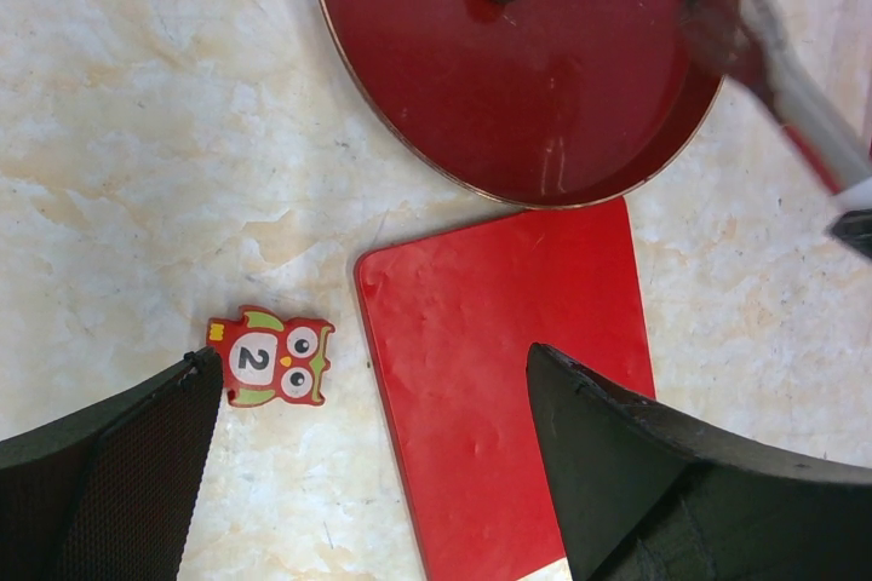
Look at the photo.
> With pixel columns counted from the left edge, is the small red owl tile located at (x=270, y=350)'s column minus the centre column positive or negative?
Negative
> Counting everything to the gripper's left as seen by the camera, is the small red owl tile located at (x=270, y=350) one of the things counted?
Yes
